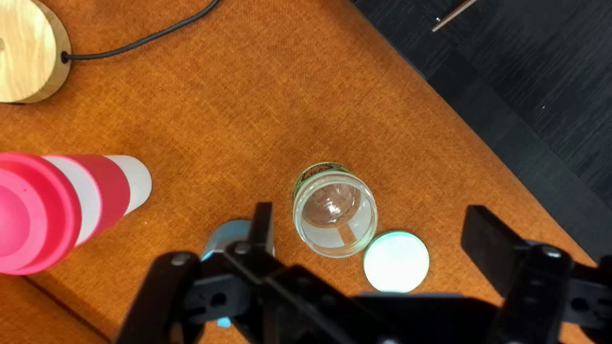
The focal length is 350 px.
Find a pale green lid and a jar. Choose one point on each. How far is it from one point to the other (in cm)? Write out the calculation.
Pale green lid: at (397, 262), depth ≈ 45.4 cm
Jar: at (334, 214), depth ≈ 37.7 cm
Gap in the image plane ≈ 11.2 cm
Depth gap = 45.4 − 37.7 = 7.7 cm
Total distance = √(gap in the image plane² + depth gap²) = √(11.2² + 7.7²) = 13.6 cm
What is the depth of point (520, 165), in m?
0.961
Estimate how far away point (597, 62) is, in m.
0.936
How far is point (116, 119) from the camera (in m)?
0.425
